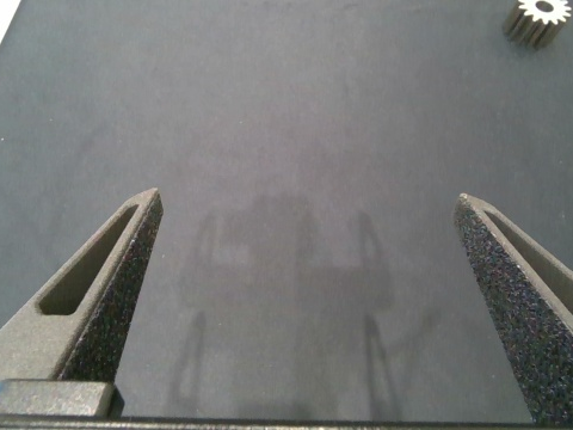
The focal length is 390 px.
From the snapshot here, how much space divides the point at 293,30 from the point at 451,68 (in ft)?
0.459

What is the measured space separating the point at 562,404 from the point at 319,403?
16.3 cm

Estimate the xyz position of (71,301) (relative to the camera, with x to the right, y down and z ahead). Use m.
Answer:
(-0.047, 0.019, 0.083)

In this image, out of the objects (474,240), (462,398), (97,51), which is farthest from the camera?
(97,51)

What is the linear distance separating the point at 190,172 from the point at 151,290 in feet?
0.288

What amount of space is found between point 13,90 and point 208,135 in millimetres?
165

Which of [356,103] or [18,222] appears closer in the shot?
[18,222]

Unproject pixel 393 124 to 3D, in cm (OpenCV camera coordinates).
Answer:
(8.3, -7.0, 30.2)

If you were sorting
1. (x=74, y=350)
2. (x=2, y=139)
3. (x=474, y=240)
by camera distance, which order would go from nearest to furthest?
1. (x=74, y=350)
2. (x=474, y=240)
3. (x=2, y=139)

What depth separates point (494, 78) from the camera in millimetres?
326

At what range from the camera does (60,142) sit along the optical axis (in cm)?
28.4

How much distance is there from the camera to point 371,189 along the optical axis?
0.278 m

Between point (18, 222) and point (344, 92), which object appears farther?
point (344, 92)

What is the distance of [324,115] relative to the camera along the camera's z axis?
0.304 metres

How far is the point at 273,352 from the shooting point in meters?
0.231

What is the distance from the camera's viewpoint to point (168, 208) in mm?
266

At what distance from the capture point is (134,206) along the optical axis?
0.357 feet

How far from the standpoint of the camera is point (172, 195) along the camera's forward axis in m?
0.270

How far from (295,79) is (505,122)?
0.555ft

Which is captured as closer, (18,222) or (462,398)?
(462,398)

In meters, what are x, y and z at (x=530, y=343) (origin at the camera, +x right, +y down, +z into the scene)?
(0.055, 0.029, 0.088)

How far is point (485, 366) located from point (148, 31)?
36.1 cm

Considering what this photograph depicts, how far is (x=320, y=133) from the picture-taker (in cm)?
29.7
